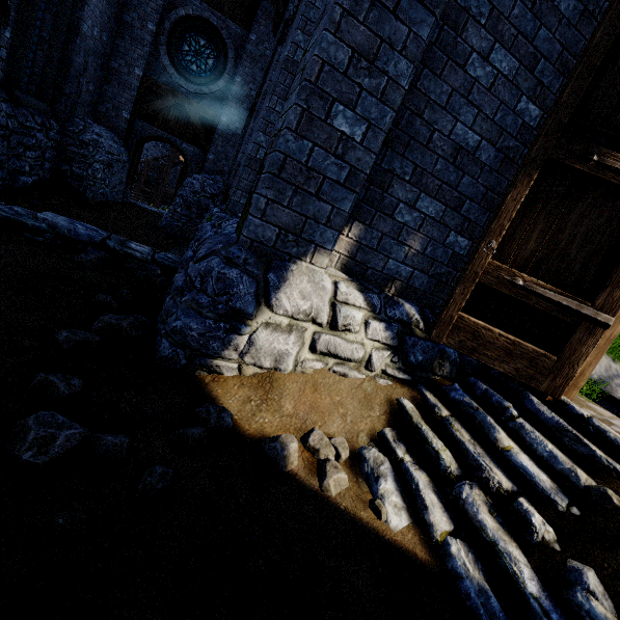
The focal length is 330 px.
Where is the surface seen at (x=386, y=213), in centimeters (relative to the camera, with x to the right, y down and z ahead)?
(80, -100, 345)

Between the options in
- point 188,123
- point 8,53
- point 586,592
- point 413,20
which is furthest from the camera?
point 188,123

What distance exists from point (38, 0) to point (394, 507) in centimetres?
1055

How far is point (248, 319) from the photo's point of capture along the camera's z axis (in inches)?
110

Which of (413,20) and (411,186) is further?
(411,186)

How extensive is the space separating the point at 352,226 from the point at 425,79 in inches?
58.7

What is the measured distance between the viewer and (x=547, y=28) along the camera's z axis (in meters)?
3.23

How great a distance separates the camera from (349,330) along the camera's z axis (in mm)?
3226

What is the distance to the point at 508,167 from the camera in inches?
144

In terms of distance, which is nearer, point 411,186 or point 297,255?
point 297,255

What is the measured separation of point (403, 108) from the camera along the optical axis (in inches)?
123

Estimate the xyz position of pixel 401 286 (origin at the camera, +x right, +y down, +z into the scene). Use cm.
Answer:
(105, -27, 380)

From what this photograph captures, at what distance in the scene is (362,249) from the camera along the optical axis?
3515mm

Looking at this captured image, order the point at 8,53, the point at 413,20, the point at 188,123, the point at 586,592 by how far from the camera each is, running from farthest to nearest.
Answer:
the point at 188,123 → the point at 8,53 → the point at 413,20 → the point at 586,592

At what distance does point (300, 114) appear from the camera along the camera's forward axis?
2646mm

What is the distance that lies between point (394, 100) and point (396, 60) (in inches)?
11.0

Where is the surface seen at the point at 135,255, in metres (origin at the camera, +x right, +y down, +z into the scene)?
(-2.49, -0.77, 4.77)

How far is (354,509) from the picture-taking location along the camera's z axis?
220 centimetres

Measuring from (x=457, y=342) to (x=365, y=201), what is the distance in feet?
5.49

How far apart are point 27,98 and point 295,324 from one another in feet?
28.9

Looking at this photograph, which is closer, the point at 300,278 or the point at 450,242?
the point at 300,278

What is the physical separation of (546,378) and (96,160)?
39.3 feet

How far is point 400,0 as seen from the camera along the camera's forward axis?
256cm
